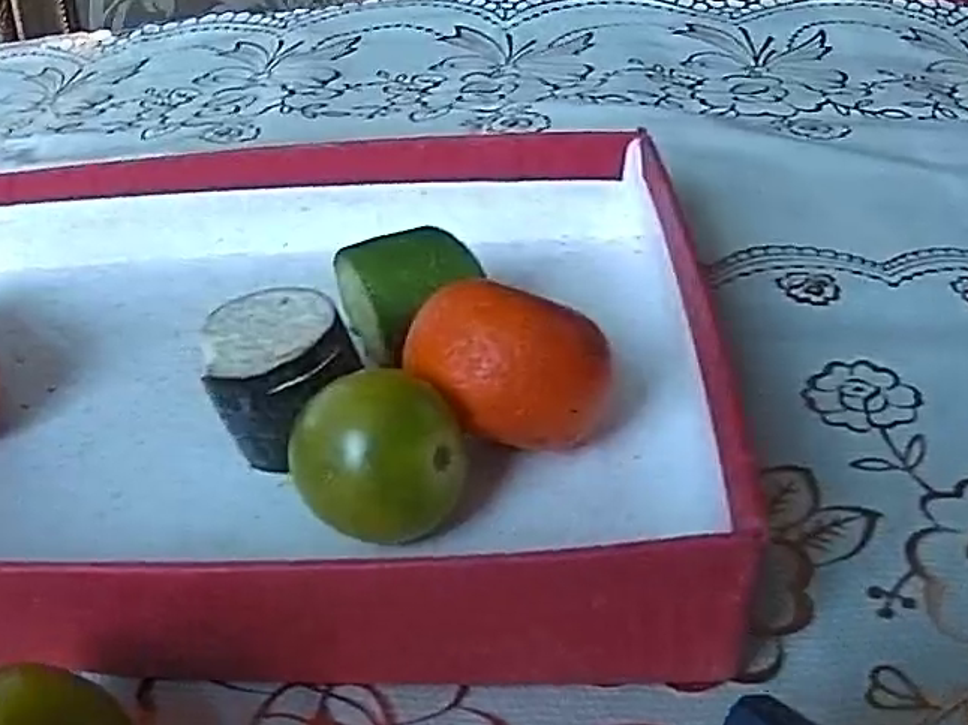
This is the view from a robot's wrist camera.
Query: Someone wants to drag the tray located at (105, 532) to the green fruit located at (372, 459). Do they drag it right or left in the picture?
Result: right
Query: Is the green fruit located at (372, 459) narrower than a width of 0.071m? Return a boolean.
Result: true
